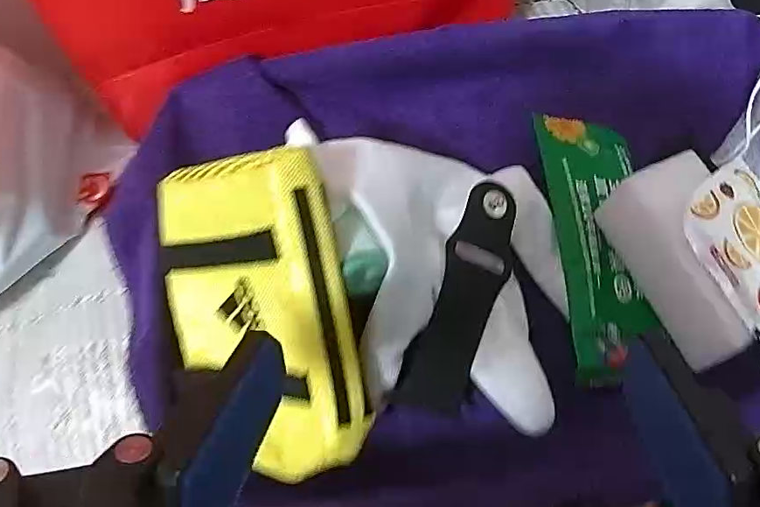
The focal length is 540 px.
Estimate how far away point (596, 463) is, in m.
0.159
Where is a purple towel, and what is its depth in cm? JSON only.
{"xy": [463, 79], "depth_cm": 26.8}
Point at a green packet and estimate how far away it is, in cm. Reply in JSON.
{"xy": [591, 254], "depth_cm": 21.3}
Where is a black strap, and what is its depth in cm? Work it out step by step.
Position in the image: (463, 306)
Edge pixels: (425, 410), (506, 190)
Span in pixels = √((506 − 425)² + (410 − 190)²) = 234 px
Real span ≈ 9.0 cm
Distance from the camera = focal length × real span / span in pixels = 540 × 9.0 / 234 = 20.8 cm
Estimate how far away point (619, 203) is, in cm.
20.9
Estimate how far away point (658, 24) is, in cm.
26.8
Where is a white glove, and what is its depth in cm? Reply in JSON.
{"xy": [508, 351], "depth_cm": 18.6}
